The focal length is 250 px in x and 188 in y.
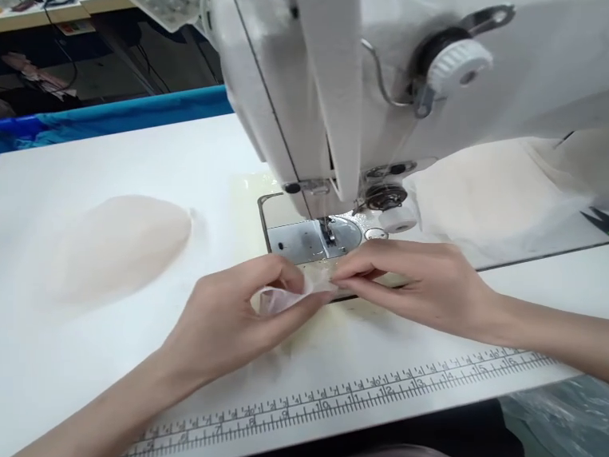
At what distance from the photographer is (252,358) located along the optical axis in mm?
152

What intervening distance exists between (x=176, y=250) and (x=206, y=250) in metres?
0.029

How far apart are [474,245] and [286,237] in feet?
0.633

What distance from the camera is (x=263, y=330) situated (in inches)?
6.08

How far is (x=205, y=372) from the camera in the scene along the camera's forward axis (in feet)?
0.494

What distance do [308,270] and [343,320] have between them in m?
0.071

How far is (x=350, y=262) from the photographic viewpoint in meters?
0.166

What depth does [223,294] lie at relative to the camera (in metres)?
0.154

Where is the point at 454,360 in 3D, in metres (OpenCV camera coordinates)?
(0.122, 0.142, 0.185)

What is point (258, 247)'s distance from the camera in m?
0.282

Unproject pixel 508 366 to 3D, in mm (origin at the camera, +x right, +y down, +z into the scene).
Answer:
(162, 145, 176)

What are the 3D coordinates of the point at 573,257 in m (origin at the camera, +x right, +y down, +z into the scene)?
(0.271, 0.039, 0.228)

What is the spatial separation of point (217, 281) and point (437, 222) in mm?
223

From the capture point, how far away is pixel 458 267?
0.449 feet

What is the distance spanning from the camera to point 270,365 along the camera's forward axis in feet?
0.673

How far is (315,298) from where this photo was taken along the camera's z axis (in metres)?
0.174
